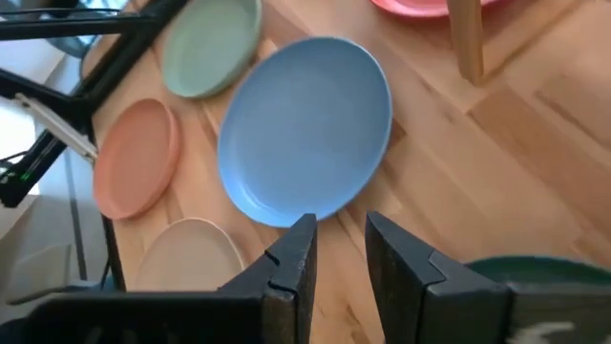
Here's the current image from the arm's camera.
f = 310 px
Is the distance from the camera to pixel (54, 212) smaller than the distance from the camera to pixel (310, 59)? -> No
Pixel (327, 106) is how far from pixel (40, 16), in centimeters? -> 49.8
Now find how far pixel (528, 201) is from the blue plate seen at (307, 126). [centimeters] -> 20.6
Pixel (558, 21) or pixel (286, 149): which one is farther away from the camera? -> pixel (286, 149)
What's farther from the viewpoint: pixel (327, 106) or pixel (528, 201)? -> pixel (327, 106)
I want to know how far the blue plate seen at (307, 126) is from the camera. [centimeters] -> 33.0
